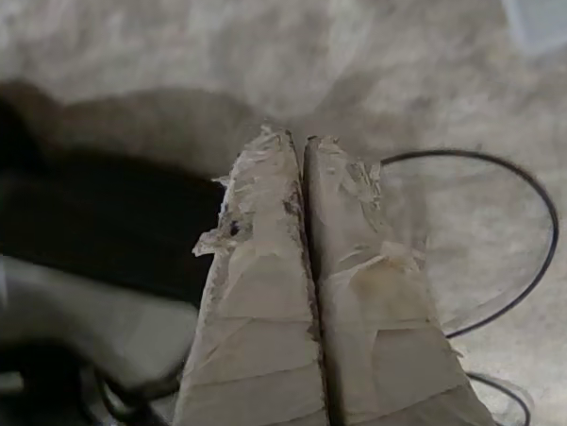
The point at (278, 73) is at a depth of 0.57 m.
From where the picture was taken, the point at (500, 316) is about 0.80 m away.
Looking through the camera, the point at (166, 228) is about 0.45 m away.
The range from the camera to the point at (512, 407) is 0.94 m.
